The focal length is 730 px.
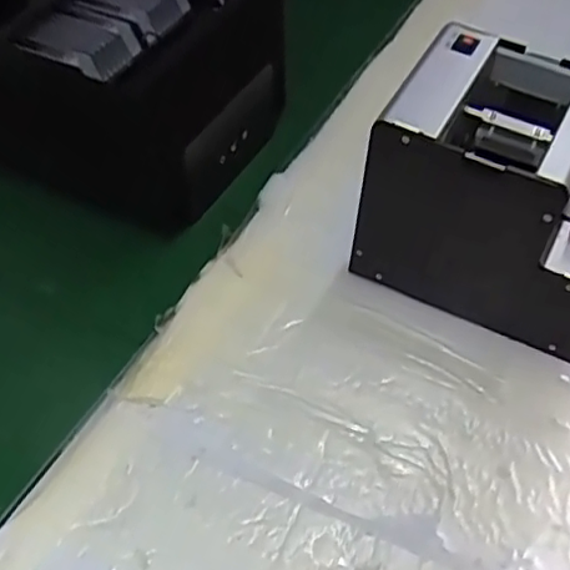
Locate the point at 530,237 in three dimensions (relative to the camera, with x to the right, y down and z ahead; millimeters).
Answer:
(153, -29, 456)

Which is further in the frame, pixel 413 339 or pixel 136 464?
pixel 413 339

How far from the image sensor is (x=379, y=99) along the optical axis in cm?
62.2

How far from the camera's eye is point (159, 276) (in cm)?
63.5

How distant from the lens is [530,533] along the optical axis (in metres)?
0.425

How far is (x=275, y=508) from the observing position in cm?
43.2

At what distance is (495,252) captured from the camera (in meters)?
0.480

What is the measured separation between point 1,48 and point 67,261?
0.176 meters

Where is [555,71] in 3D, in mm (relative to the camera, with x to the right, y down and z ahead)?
(181, -141, 502)

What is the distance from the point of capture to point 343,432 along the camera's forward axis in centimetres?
46.8

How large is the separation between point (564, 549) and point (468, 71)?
0.313 meters

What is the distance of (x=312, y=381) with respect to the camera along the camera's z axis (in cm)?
49.4

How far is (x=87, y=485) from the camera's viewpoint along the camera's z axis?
43.7 centimetres

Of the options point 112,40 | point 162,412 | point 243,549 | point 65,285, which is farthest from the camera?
point 65,285

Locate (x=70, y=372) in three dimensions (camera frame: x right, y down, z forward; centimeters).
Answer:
(-19.6, 8.1, 66.2)

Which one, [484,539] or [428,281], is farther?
[428,281]

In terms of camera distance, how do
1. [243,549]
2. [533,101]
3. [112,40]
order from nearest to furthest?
[243,549] < [533,101] < [112,40]

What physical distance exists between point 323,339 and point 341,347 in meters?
0.014

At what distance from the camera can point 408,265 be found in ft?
1.722

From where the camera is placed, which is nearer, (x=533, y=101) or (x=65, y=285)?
(x=533, y=101)

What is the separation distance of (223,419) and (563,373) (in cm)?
23.9

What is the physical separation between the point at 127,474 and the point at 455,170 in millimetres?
274

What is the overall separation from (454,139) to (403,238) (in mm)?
84
